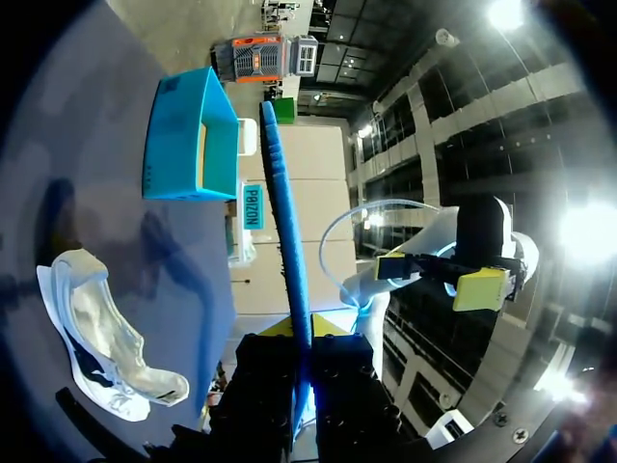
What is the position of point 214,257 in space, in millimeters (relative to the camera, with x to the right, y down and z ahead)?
(-400, 90, 818)

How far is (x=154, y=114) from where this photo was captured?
0.297 metres

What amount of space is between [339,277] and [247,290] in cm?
108.2

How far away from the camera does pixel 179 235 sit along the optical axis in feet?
1.668

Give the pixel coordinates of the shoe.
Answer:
[96,338]

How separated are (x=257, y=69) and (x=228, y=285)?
287.9 centimetres

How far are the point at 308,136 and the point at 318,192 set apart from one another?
0.790m

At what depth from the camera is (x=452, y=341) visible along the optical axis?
11.155 feet

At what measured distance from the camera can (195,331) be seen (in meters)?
0.536

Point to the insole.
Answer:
(281, 212)

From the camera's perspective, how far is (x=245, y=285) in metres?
2.196

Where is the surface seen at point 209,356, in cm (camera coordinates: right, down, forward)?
(-36.0, 44.5, 59.9)

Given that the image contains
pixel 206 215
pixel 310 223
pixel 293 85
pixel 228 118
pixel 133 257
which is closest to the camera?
pixel 133 257

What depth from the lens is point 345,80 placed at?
19.194 feet

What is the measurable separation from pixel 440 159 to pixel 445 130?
754 mm

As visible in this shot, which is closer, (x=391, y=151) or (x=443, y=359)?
(x=443, y=359)

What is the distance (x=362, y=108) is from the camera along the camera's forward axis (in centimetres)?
678.3

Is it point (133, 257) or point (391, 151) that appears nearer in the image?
point (133, 257)

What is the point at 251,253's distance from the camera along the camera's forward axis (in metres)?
1.864
